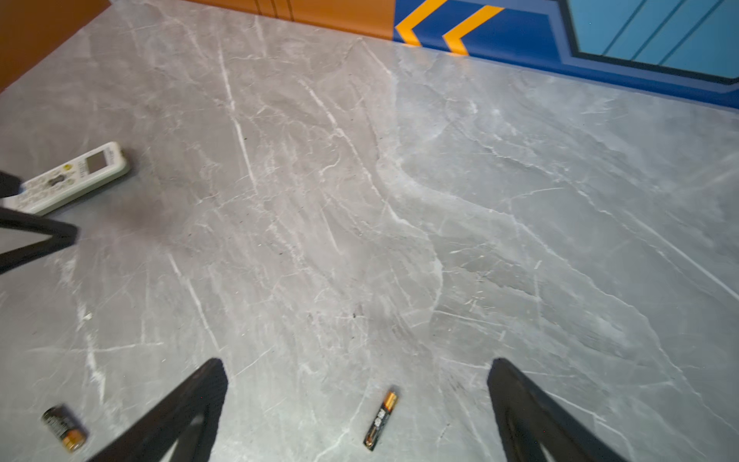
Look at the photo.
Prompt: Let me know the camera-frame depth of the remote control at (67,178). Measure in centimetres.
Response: The depth is 31.7cm.

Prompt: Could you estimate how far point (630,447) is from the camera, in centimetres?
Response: Depth: 21.1cm.

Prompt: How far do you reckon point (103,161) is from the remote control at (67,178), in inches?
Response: I'd say 1.7in.

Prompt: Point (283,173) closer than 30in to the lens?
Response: yes

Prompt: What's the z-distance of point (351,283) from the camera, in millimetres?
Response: About 274mm.

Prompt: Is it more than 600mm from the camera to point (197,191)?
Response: no

